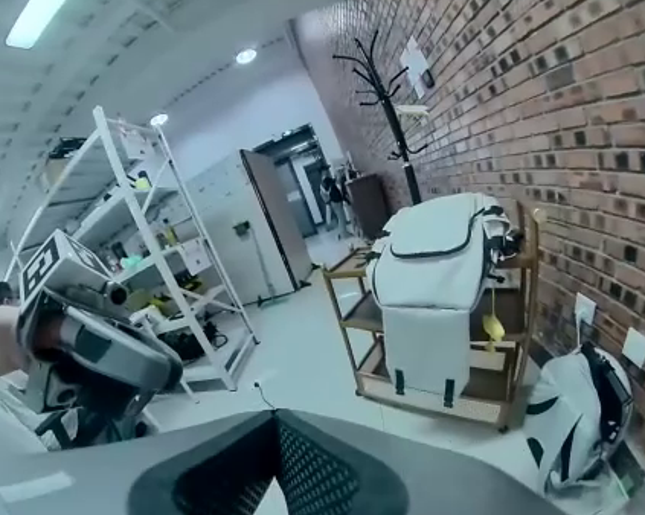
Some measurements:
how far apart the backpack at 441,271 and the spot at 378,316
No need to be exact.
roughly 0.39 m
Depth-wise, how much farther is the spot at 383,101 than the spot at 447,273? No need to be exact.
roughly 0.63 m
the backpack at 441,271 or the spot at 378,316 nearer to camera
the backpack at 441,271
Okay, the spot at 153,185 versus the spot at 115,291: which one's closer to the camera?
the spot at 115,291
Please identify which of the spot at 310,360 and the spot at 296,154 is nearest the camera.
the spot at 310,360
